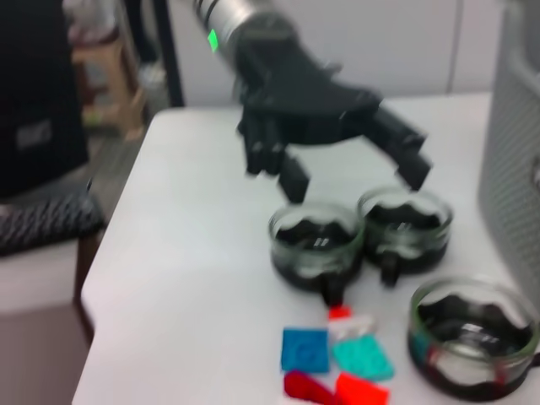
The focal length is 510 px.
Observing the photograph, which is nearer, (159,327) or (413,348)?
(413,348)

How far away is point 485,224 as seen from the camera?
0.457 metres

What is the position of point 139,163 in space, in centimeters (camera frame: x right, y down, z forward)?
(-16.3, -5.0, 61.6)

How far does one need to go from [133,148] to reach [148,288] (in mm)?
2030

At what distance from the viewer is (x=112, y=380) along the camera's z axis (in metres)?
0.343

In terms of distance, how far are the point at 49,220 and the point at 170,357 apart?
570mm

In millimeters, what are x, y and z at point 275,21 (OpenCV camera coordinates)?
(0, -132, 370)

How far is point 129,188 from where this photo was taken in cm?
56.5

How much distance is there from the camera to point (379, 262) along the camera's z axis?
0.410m

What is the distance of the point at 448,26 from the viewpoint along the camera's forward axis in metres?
0.705

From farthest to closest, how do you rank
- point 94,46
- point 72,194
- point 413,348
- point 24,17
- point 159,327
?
1. point 94,46
2. point 72,194
3. point 24,17
4. point 159,327
5. point 413,348

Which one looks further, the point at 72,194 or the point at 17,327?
the point at 72,194

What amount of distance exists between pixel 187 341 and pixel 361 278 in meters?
0.147

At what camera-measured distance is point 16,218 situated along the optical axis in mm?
848

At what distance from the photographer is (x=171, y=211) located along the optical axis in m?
0.519

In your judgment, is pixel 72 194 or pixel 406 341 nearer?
pixel 406 341

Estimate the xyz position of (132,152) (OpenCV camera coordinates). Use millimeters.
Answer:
(-642, -239, 2315)

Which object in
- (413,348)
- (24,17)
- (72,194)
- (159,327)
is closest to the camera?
(413,348)

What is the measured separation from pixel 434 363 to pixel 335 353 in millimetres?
65

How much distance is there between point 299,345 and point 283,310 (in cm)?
4.9

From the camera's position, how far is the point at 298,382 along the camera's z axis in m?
0.319

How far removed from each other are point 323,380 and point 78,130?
2.074 ft

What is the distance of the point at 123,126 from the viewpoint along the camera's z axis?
8.043ft
